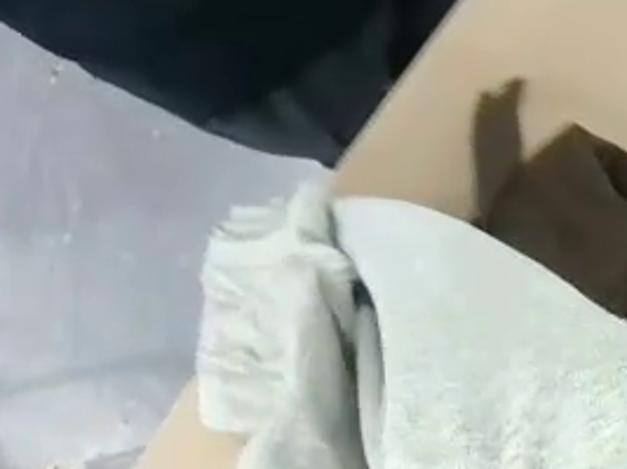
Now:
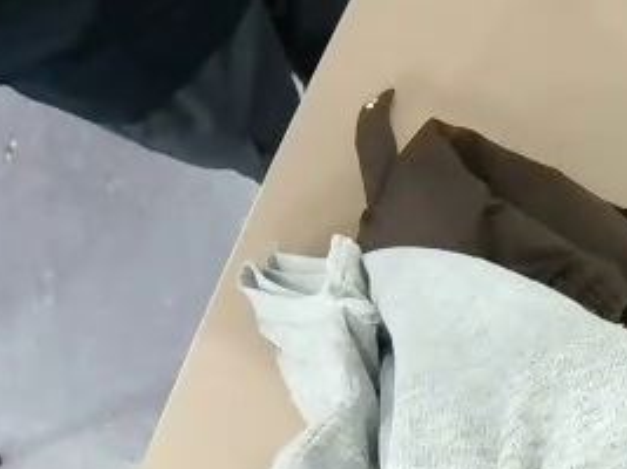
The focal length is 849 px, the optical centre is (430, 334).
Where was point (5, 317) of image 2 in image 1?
[19, 248]
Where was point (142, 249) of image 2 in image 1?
[175, 203]
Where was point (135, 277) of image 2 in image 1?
[163, 231]
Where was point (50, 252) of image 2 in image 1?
[78, 187]
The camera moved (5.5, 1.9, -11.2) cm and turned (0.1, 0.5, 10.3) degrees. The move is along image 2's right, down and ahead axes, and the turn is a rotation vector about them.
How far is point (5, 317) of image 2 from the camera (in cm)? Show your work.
Match in image 1: (19, 248)
Lens distortion: too large to triangulate
Estimated depth ≈ 174.0 cm
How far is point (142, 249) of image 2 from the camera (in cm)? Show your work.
Match in image 1: (175, 203)
Lens distortion: too large to triangulate
Estimated depth ≈ 166.0 cm
